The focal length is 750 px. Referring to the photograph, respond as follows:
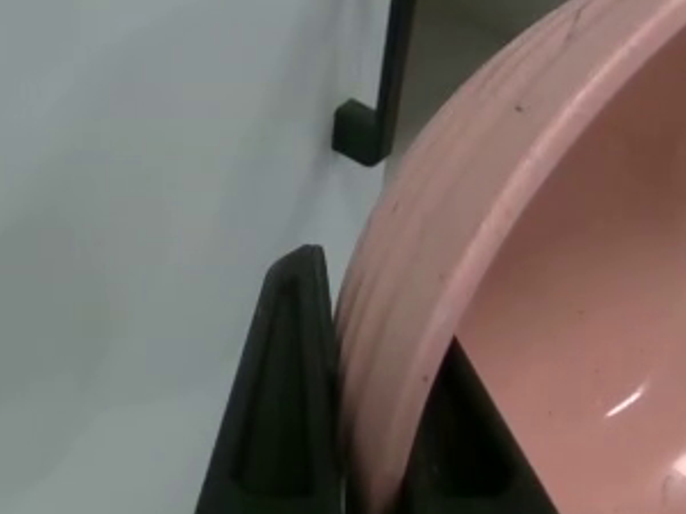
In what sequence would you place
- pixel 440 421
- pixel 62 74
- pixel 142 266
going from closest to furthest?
pixel 440 421 → pixel 62 74 → pixel 142 266

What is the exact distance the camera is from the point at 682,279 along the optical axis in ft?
0.519

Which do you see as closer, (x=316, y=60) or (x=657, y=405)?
(x=657, y=405)

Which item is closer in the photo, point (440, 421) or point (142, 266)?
point (440, 421)

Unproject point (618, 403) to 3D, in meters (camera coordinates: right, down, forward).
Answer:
(0.058, 0.031, 0.161)

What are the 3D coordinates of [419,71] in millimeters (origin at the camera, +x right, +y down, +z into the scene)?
(64, -154, 660)

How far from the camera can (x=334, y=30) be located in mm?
275

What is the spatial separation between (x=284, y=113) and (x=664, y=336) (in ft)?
0.523

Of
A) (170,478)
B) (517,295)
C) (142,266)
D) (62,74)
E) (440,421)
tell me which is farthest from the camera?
(170,478)

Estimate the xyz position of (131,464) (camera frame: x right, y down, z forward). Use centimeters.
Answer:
(-9.0, 8.9, 31.0)

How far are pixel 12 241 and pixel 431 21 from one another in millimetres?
587

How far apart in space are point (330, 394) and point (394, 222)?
2.3 centimetres

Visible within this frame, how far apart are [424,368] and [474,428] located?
13 millimetres

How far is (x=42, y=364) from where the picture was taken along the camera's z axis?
9.19 inches

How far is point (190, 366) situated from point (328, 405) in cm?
23.2

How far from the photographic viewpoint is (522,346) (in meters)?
0.147

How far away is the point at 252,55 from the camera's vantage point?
0.803 ft

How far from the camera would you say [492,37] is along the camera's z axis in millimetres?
713

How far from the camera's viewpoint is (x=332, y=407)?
90mm

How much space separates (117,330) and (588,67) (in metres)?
0.208

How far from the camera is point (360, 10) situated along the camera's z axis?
0.280 meters

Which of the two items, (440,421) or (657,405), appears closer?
(440,421)

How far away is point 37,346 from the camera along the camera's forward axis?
228 mm
